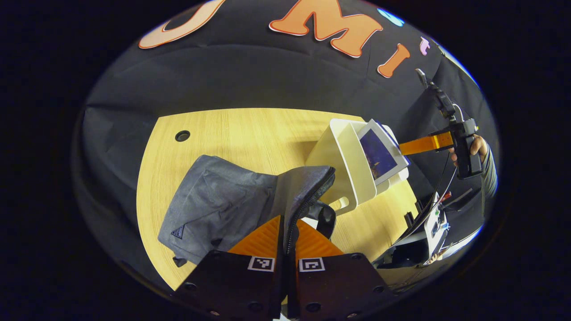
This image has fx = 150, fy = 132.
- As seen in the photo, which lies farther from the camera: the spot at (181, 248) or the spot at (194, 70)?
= spot at (194, 70)
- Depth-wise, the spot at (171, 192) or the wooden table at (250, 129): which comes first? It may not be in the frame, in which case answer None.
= spot at (171, 192)
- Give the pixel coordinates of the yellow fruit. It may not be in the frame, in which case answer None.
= None
